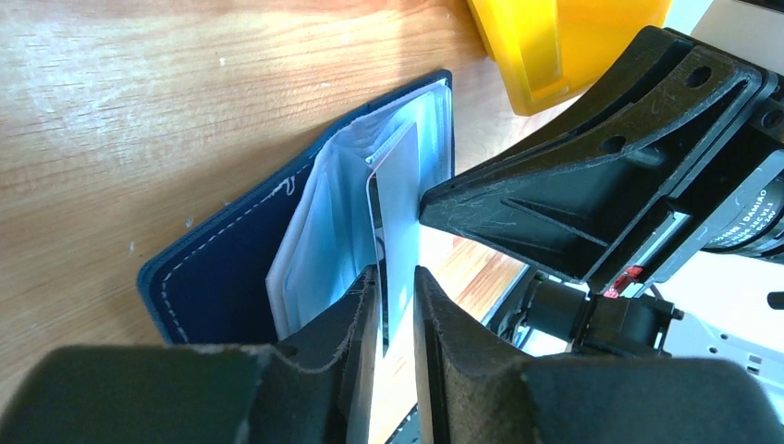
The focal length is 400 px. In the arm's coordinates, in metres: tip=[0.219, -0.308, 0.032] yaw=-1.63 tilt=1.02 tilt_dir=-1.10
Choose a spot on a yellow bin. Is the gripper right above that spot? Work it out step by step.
Yellow bin: pixel (557, 41)
Going straight down, the gripper lands at: (365, 261)
Gap right in the image ≈ 0.090 m
Gap up in the image ≈ 0.079 m
Image right, in the arm's axes = (cos(yaw), sin(yaw)) = (cos(-1.63), sin(-1.63)) = (-0.059, -0.998)
Image up, in the arm's axes = (-sin(yaw), cos(yaw)) = (0.998, -0.059)
Move = gap right × image right + gap up × image up = 0.090 × (-0.059, -0.998) + 0.079 × (0.998, -0.059) = (0.074, -0.094) m
New position = tip + move = (0.219, -0.308) + (0.074, -0.094) = (0.293, -0.402) m
Distance to move = √(0.074² + (-0.094)²) = 0.120 m
Lined up (within 0.02 m)? 0.120 ≥ 0.02, so no
